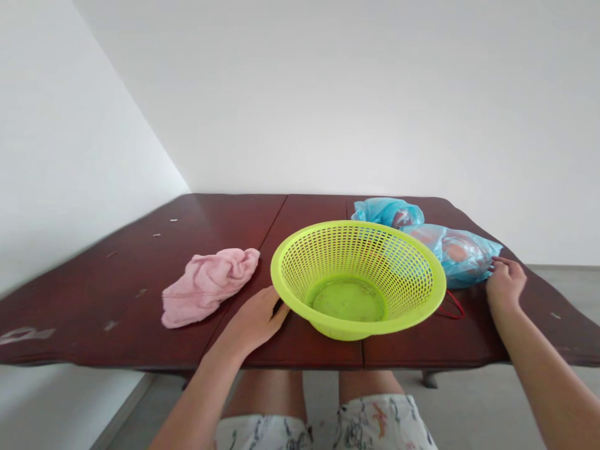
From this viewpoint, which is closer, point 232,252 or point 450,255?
point 450,255

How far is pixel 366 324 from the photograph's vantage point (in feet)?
0.689

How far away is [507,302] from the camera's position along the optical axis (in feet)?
1.103

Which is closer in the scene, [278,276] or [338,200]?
[278,276]

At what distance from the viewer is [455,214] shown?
2.512 feet

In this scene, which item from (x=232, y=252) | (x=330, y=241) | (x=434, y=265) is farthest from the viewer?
(x=232, y=252)

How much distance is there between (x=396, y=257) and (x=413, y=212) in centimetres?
31.1

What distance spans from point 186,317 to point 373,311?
0.383 meters

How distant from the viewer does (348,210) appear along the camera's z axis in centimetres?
82.9

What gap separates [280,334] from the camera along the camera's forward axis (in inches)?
16.52

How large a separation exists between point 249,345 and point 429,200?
1036 mm

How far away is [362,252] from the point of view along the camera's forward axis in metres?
0.428

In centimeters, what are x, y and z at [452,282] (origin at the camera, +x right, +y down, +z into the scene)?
(38.8, 19.5, 43.9)

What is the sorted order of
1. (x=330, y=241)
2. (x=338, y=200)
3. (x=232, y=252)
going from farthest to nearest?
(x=338, y=200), (x=232, y=252), (x=330, y=241)

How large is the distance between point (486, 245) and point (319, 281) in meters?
0.481

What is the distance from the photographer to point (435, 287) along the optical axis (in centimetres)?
23.3

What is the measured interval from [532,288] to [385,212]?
463mm

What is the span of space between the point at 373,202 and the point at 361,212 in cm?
12.8

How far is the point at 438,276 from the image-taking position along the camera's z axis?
25.0 centimetres

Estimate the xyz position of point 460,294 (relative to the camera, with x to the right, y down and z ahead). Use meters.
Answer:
(0.455, 0.263, 0.486)

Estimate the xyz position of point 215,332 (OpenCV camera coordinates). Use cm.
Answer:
(-15.9, 27.8, 42.0)

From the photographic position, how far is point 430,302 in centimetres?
21.4

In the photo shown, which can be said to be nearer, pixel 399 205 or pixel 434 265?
pixel 434 265
